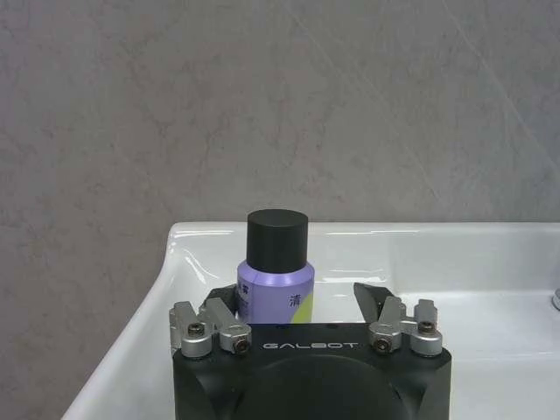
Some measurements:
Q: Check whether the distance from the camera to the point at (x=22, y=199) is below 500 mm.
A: Yes.
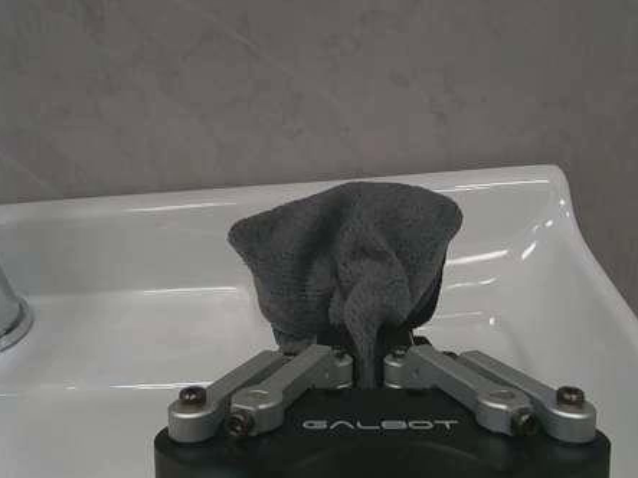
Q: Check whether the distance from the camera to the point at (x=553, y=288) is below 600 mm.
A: Yes.
